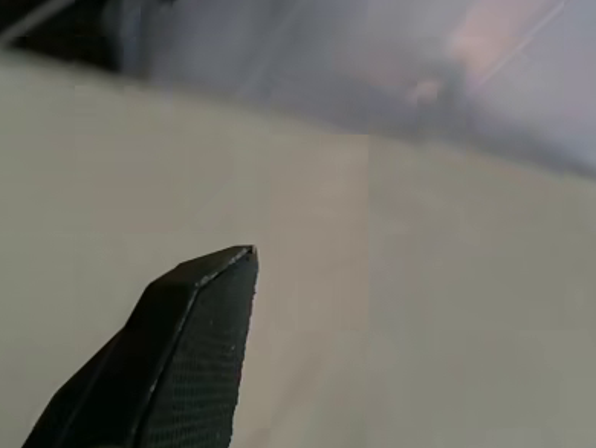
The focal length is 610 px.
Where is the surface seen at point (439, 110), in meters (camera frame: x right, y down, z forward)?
(0.202, -0.161, 0.830)

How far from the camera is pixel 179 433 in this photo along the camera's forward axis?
7.0 centimetres

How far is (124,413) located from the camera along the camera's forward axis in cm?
6.3

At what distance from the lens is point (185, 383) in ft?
0.238

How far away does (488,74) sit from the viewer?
78.2 centimetres

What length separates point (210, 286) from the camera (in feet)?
0.272

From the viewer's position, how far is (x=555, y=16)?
0.719 m

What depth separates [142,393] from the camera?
0.065 metres

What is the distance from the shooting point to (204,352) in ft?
0.258

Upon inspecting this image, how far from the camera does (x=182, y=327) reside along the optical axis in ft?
0.241
